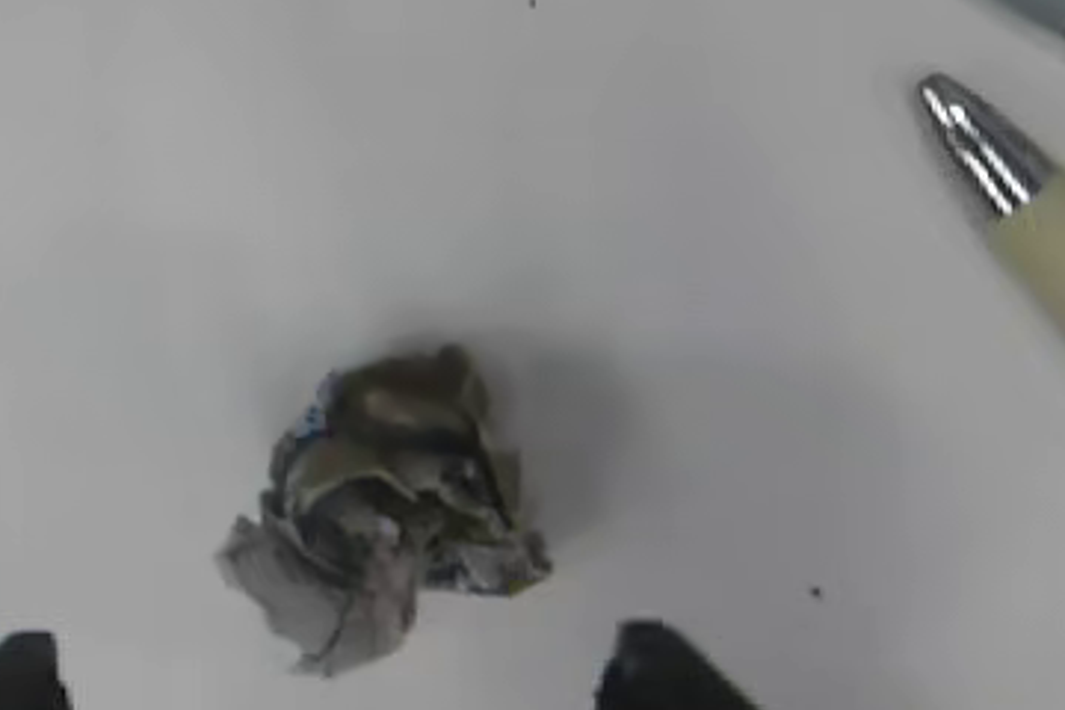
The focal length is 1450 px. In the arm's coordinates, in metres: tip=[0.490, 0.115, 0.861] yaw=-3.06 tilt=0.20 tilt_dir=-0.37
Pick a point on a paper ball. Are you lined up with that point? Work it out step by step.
Paper ball: pixel (389, 510)
Spot straight below the gripper: (386, 459)
Gap right in the picture ≈ 0.001 m
Gap up in the picture ≈ -0.006 m
Picture right, in the arm's axes = (cos(yaw), sin(yaw)) = (cos(-3.06), sin(-3.06)) = (-0.997, -0.082)
Picture up, in the arm's axes = (-sin(yaw), cos(yaw)) = (0.082, -0.997)
Move = gap right × picture right + gap up × picture up = 0.001 × (-0.997, -0.082) + (-0.006) × (0.082, -0.997) = (-0.001, 0.006) m
New position = tip + move = (0.490, 0.115) + (-0.001, 0.006) = (0.489, 0.121) m
Length of the move = √((-0.001)² + 0.006²) = 0.006 m
Lined up (within 0.02 m)? 0.006 < 0.02, so yes
